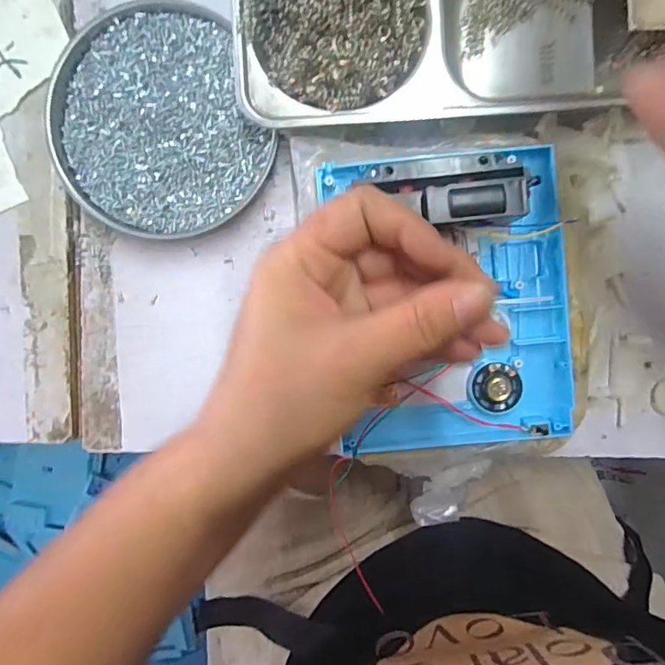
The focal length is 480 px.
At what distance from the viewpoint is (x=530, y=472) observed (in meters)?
0.40

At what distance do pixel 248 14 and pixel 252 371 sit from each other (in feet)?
0.68

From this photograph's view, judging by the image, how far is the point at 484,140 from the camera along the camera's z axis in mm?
272

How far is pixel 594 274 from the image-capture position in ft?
0.95

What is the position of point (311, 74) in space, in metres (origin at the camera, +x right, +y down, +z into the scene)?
(-0.011, -0.144, 0.264)

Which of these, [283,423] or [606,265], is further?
[606,265]

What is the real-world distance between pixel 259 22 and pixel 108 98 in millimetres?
107

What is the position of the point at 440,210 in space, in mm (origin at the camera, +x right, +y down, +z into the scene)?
(55, -62, 237)

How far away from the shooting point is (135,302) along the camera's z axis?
1.064ft

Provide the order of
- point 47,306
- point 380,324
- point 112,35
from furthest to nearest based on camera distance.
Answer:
1. point 47,306
2. point 112,35
3. point 380,324

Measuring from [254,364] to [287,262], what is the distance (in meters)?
0.04

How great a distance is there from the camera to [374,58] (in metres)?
0.26

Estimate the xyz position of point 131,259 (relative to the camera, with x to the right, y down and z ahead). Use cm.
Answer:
(-12.9, -4.8, 31.9)

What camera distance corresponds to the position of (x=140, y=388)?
0.33m

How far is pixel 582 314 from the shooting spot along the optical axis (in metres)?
0.27

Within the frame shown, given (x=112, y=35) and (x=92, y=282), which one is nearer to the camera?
(x=112, y=35)

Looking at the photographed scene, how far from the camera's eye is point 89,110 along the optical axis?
30.0 cm

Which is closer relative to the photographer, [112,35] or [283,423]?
[283,423]

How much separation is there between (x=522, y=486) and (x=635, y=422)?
0.12 m

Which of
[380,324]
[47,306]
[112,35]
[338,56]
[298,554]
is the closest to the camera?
[380,324]

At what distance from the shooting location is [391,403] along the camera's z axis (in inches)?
11.22

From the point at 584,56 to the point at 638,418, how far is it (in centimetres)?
23.1

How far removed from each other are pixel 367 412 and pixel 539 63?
0.782 feet
